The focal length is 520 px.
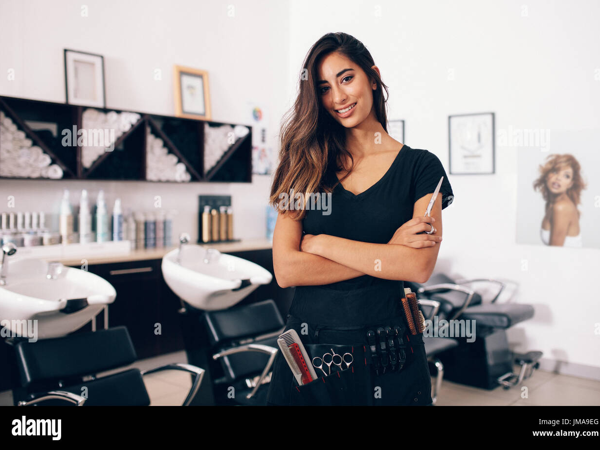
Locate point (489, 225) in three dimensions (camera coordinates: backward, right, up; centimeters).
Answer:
(-396, 145, -1)

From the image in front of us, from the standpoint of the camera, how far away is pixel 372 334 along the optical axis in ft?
3.74

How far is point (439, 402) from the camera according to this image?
315 centimetres

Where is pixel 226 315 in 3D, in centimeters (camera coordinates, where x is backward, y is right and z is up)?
(-244, -34, -43)

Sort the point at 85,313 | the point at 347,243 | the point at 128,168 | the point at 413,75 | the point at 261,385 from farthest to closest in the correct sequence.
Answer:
the point at 413,75
the point at 128,168
the point at 261,385
the point at 85,313
the point at 347,243

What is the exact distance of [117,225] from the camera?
10.8ft

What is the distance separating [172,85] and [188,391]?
85.9 inches

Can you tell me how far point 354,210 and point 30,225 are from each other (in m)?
2.58

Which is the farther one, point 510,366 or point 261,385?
point 510,366

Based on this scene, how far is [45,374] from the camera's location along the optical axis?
1852 millimetres

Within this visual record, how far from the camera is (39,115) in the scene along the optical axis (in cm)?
310

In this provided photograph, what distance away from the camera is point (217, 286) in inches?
91.5

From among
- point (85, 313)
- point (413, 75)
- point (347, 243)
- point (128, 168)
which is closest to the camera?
point (347, 243)

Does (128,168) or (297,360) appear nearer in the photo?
(297,360)

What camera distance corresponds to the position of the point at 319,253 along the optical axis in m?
1.19

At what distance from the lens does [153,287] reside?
329 centimetres

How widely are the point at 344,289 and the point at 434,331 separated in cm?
228

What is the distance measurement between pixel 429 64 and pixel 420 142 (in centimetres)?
62

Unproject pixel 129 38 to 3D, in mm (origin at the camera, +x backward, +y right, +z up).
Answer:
(-3623, -1188, 1296)

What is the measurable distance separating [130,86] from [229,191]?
112 cm

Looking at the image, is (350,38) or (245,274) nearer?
(350,38)

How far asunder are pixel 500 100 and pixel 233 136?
2031 millimetres

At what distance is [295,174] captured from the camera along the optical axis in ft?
4.01
